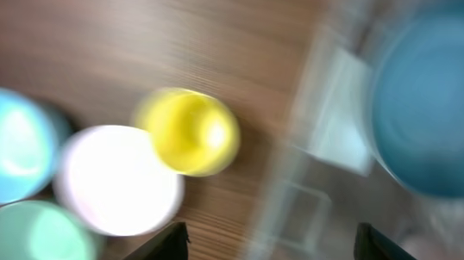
The light blue bowl near (x=28, y=137) lies to the gripper's left.
The separation between the fingertips and the yellow cup measures 23.5 cm.
With the gripper as reference, the large blue bowl near (x=459, y=108) sits to the right.
